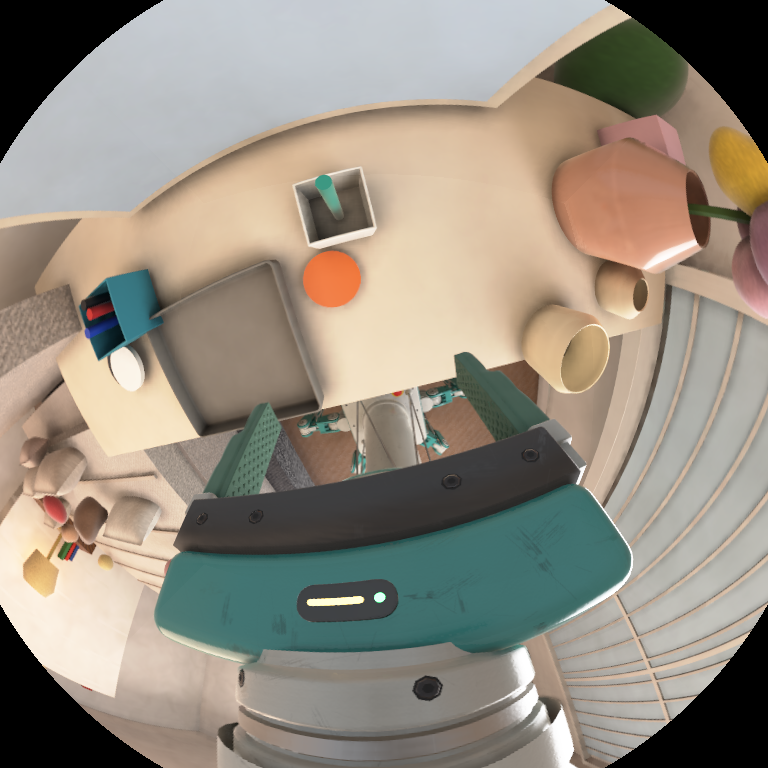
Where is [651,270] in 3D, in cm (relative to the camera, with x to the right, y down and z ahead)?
(36.3, -15.4, 20.7)

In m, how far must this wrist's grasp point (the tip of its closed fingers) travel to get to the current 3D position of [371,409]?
0.83

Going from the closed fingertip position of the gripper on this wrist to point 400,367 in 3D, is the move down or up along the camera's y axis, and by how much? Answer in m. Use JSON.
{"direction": "up", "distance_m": 0.030}

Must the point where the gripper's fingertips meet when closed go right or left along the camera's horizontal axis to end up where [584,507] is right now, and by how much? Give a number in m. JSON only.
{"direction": "right", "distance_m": 0.053}

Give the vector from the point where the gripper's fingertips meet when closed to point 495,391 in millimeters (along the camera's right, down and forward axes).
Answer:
(59, -2, -47)

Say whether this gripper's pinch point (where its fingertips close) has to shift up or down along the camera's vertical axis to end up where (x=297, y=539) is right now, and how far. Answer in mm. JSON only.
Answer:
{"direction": "down", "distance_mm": 30}

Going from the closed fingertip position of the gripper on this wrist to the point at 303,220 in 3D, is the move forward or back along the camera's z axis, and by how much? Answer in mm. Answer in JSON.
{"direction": "forward", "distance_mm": 72}

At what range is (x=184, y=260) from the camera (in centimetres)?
28.7

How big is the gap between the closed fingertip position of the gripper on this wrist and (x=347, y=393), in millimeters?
263

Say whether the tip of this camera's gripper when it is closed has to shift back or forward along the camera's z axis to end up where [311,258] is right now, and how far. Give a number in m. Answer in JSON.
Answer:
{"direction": "forward", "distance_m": 0.164}

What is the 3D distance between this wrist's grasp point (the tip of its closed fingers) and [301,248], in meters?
0.26

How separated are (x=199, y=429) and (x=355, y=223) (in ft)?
1.34

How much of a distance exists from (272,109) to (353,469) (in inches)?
48.72

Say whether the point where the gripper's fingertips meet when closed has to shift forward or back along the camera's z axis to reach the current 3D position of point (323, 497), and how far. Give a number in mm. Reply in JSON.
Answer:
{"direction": "back", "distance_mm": 91}

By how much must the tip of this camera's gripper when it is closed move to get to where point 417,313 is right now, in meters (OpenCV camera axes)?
(0.060, -0.104, 0.212)

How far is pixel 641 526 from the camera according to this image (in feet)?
1.83

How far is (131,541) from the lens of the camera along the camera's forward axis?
18.11 inches

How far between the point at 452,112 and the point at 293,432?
4.698 ft

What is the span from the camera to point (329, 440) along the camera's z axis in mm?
1408

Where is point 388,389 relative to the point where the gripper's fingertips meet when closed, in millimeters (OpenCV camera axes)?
(20, 3, 263)
